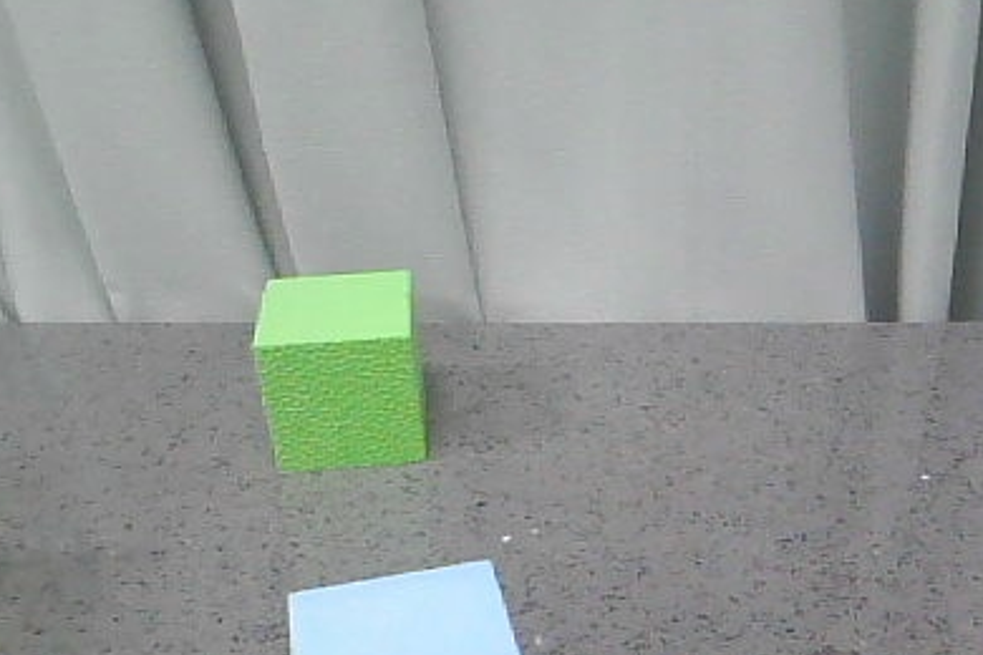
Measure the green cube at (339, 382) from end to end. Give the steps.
Physical size: about 8.1 cm
Opposite edges: (332, 277), (345, 465)
Size in pixels = sqrt((345 - 332)^2 + (465 - 277)^2) = 188 px
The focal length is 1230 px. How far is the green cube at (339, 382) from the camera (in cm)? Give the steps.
Distance from the camera = focal length * physical size / size in pixels = 1230 * 8.1 / 188 = 53.0 cm
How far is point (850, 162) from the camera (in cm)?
59.0
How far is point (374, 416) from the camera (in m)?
0.51
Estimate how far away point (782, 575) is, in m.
0.46
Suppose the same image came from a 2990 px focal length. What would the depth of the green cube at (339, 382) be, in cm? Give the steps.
Distance from the camera = focal length * physical size / size in pixels = 2990 * 8.1 / 188 = 128.8 cm
